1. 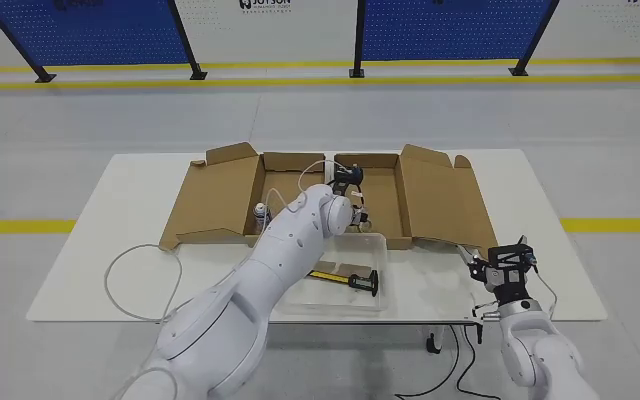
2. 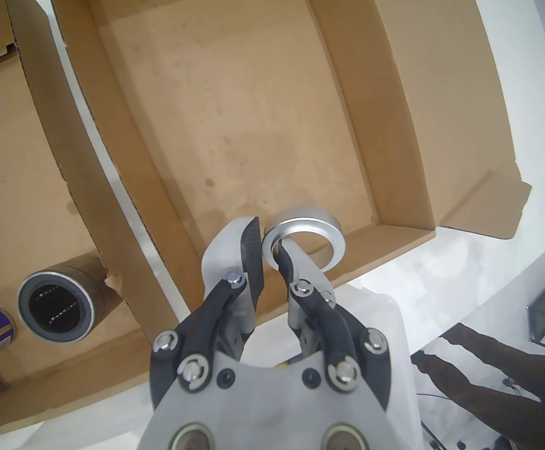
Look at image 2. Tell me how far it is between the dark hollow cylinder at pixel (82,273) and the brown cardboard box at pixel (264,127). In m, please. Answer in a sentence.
That's roughly 0.190 meters.
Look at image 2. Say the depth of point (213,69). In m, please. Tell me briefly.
About 0.181 meters from the camera.
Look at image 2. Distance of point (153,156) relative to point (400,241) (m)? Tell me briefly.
0.237 meters or so.
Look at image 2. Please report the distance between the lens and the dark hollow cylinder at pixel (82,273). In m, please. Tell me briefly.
Maybe 0.128 meters.
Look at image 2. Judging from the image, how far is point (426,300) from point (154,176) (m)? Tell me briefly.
0.359 meters
